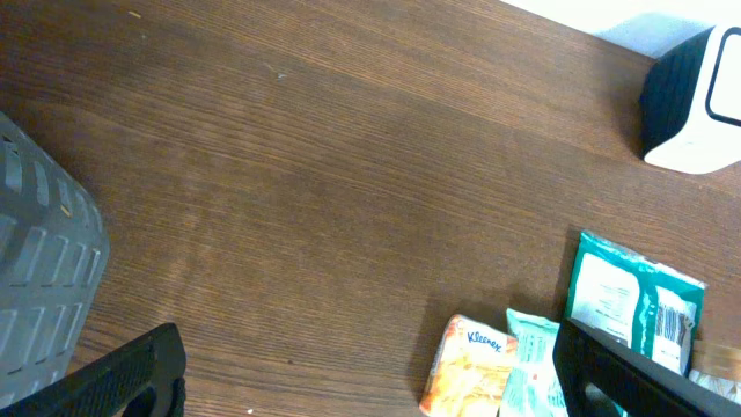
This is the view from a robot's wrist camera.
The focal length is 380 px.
the barcode at (673, 322) depth estimate	343 mm.
Euclidean distance to the grey basket at (54, 244) from fingertips	183 mm.
left/right shift for the barcode at (673, 322)	Right 278 mm.
